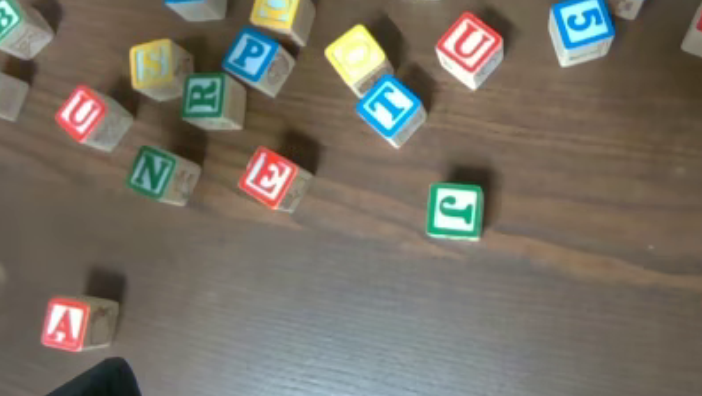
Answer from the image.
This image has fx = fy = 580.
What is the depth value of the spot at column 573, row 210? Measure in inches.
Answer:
13.3 in
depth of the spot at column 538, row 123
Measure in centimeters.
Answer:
34.9 cm
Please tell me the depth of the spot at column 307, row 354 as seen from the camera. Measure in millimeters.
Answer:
370 mm
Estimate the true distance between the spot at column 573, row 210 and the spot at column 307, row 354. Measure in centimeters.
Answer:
18.7 cm
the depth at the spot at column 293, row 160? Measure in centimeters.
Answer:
39.0 cm
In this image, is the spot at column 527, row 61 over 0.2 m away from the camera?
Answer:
yes
